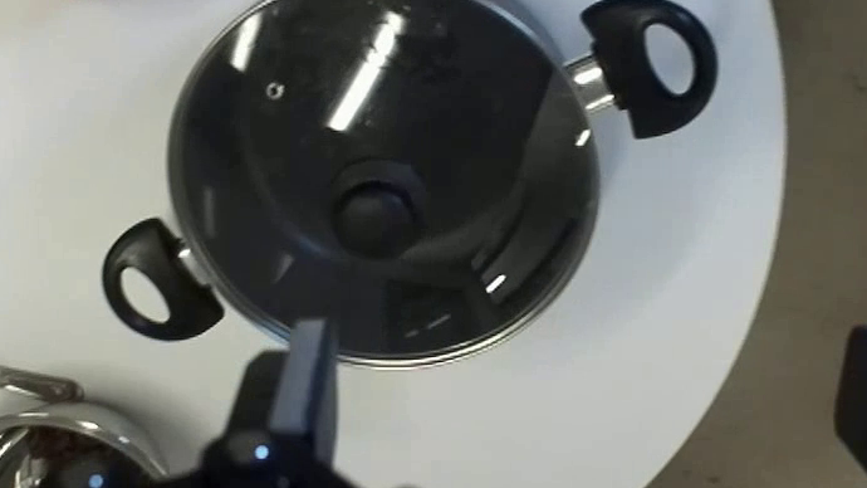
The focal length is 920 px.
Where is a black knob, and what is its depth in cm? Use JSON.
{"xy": [375, 228], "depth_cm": 49.2}
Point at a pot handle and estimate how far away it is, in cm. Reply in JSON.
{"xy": [145, 250], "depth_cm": 57.1}
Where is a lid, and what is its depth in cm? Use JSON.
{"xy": [386, 159], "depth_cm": 51.4}
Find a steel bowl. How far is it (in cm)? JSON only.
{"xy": [5, 454], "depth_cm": 72.5}
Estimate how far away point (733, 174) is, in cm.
62.4
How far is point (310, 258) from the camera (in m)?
0.587
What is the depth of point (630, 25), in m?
0.477
